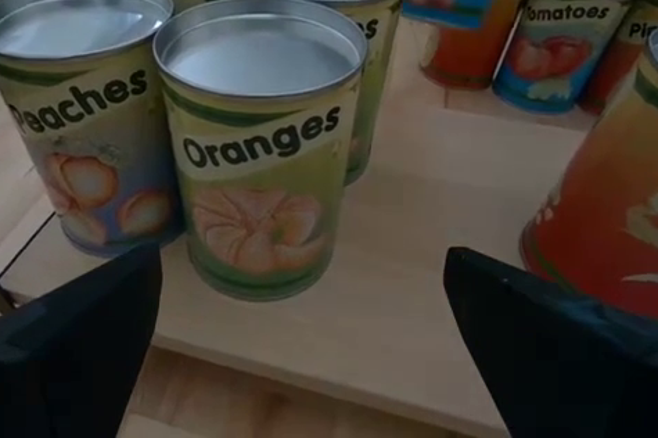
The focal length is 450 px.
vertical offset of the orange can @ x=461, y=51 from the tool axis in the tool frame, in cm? up by 3.9
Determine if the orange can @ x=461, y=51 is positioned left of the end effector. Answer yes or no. no
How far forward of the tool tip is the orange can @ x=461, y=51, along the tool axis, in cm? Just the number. 29.2
